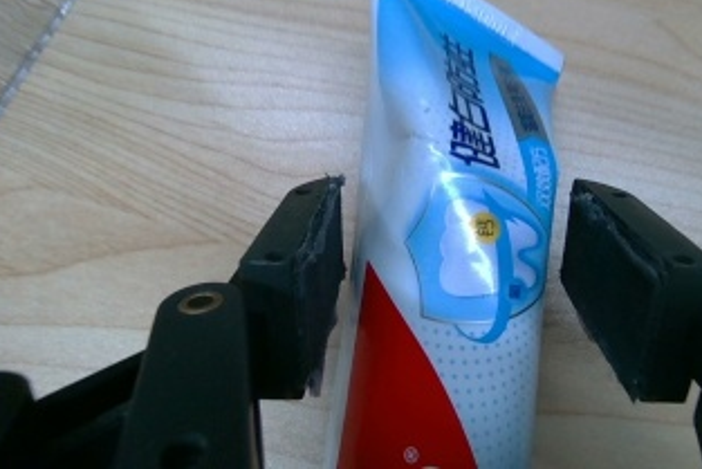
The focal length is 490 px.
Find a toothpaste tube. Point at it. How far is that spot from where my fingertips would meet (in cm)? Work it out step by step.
Where the fingertips would meet: at (452, 228), depth ≈ 11.2 cm
Toothpaste tube: at (433, 409), depth ≈ 7.7 cm
Ahead = object depth − fingertip depth = 7.7 − 11.2 = -3.5 cm
Right of the fingertips ≈ -0.6 cm
Down from the fingertips ≈ 2.7 cm
Straight-line distance = √(ahead² + right² + down²) = √((-3.5)² + (-0.6)² + 2.7²) = 4.5 cm
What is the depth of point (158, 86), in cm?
13.7
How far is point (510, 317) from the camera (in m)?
0.083
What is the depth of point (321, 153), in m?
0.130
